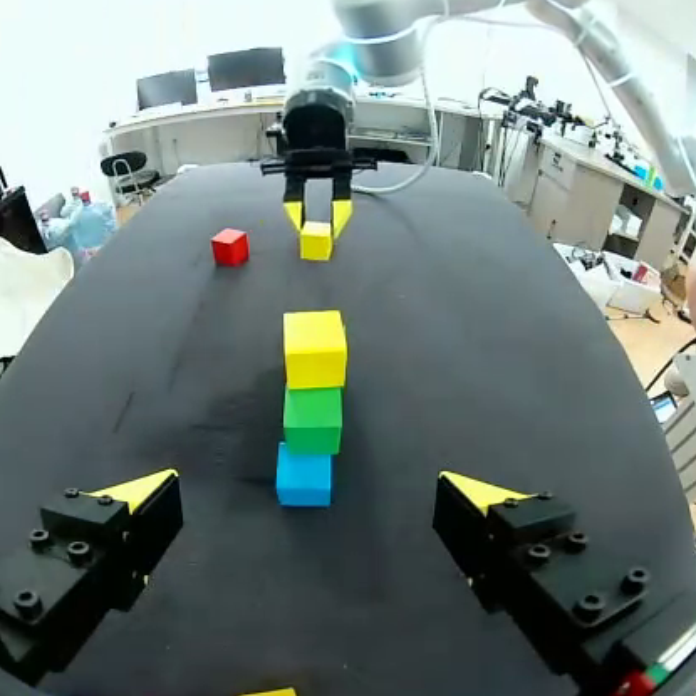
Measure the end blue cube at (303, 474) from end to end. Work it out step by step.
Real span ≈ 3.0 cm
Endpoints: (277, 474), (331, 474)
Apparent span = 331 - 277 = 54 px
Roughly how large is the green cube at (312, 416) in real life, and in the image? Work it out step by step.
Real span ≈ 3.6 cm
Endpoints: (312, 389), (312, 453)
Apparent span = 453 - 389 = 64 px
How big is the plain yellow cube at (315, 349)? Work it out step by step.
Real span ≈ 4.1 cm
Endpoints: (315, 312), (315, 388)
Apparent span = 388 - 312 = 76 px
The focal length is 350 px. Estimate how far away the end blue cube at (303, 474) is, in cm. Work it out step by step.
Distance from the camera = focal length × real span / apparent span = 350 × 3.0 / 54 = 19.4 cm
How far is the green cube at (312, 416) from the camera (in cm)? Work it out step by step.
Distance from the camera = focal length × real span / apparent span = 350 × 3.6 / 64 = 19.7 cm
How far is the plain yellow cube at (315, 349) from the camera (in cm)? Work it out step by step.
Distance from the camera = focal length × real span / apparent span = 350 × 4.1 / 76 = 18.9 cm
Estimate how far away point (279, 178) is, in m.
0.606
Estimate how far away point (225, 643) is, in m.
0.142
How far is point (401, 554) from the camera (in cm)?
17.9
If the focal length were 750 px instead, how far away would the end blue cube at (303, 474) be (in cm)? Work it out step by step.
Distance from the camera = focal length × real span / apparent span = 750 × 3.0 / 54 = 41.7 cm
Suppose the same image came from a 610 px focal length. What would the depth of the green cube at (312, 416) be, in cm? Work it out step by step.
Distance from the camera = focal length × real span / apparent span = 610 × 3.6 / 64 = 34.3 cm
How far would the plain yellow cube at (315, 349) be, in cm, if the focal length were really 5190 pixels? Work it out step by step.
Distance from the camera = focal length × real span / apparent span = 5190 × 4.1 / 76 = 280.0 cm
